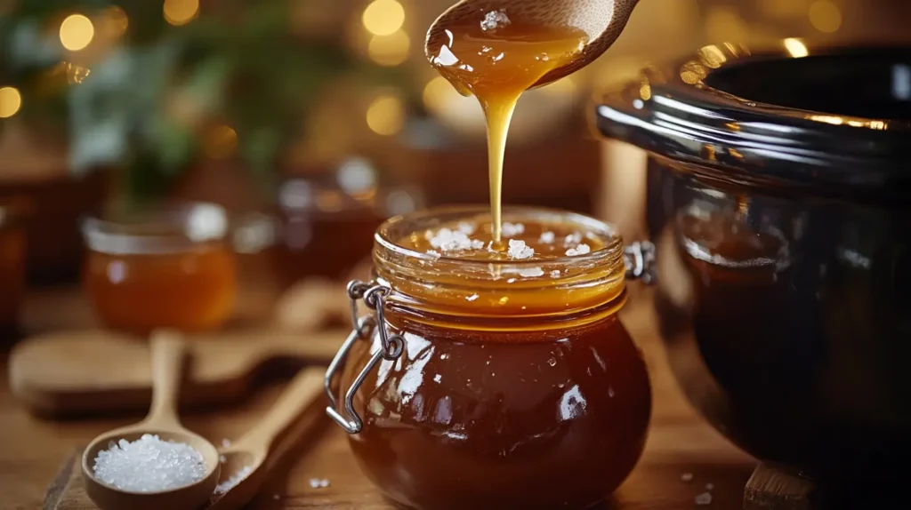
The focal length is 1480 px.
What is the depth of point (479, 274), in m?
0.476
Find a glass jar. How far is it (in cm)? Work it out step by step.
Position in the image: (493, 371)
Edge pixels: (340, 353), (648, 396)
Apparent size = sqrt((648 - 340)^2 + (396 - 353)^2) = 311 px
True size ≈ 10.1 cm
Distance = focal length * true size / apparent size = 1480 * 10.1 / 311 = 48.1 cm
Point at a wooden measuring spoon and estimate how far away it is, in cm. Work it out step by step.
Position in the image: (265, 440)
Edge pixels: (214, 509), (324, 367)
Apparent size = sqrt((324 - 214)^2 + (509 - 367)^2) = 180 px
True size ≈ 6.5 cm
Distance = focal length * true size / apparent size = 1480 * 6.5 / 180 = 53.4 cm
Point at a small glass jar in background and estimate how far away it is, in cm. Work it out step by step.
Position in the image: (161, 268)
Edge pixels: (84, 270), (234, 266)
Apparent size = sqrt((234 - 84)^2 + (270 - 266)^2) = 150 px
True size ≈ 6.9 cm
Distance = focal length * true size / apparent size = 1480 * 6.9 / 150 = 68.1 cm
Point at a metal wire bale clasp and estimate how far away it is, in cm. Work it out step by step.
Position in the image: (362, 332)
Edge pixels: (342, 427), (376, 283)
Apparent size = sqrt((376 - 342)^2 + (427 - 283)^2) = 148 px
True size ≈ 4.9 cm
Distance = focal length * true size / apparent size = 1480 * 4.9 / 148 = 49.0 cm
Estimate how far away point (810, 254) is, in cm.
45.6
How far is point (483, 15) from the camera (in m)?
0.490
